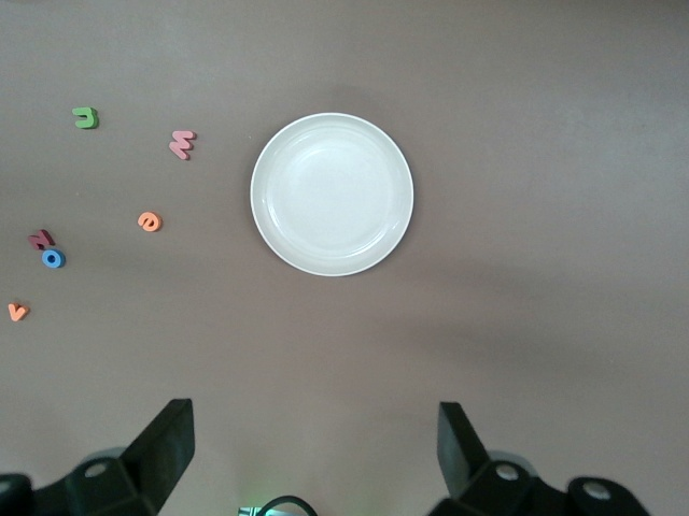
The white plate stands 2.0 centimetres high.
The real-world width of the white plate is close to 19.7 centimetres.
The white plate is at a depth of 52.2 centimetres.
